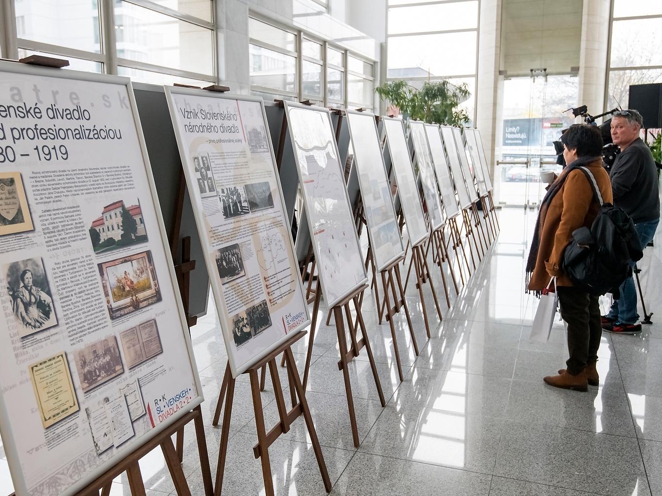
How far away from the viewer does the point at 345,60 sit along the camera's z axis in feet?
44.7

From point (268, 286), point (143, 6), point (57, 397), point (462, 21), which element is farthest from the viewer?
point (462, 21)

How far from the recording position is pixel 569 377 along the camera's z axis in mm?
3739

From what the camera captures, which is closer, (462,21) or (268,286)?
(268,286)

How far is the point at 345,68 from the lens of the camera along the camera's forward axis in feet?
44.7

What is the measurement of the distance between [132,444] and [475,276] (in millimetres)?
5920

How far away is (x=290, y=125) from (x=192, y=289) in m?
0.91

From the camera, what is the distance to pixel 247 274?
87.6 inches

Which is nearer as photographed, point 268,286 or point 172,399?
point 172,399

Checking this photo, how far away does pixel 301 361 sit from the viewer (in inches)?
164

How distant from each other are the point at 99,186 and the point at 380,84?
14.4 metres

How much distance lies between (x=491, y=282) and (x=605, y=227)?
3361mm

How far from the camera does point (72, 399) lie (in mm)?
1356

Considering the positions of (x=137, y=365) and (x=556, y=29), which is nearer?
(x=137, y=365)

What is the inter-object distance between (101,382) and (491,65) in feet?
44.5

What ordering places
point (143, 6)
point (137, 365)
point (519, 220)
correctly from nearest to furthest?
1. point (137, 365)
2. point (143, 6)
3. point (519, 220)

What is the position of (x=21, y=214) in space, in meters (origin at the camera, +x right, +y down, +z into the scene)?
(-0.69, -0.07, 1.31)

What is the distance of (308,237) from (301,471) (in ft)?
4.66

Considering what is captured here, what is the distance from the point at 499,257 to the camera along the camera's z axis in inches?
324

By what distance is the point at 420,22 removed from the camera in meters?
14.8

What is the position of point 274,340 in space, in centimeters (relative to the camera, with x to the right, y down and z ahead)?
(-22, 36, 233)

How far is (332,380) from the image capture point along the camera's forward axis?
12.6 feet

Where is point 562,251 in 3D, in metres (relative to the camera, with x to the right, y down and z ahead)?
(1.35, 0.02, 3.54)
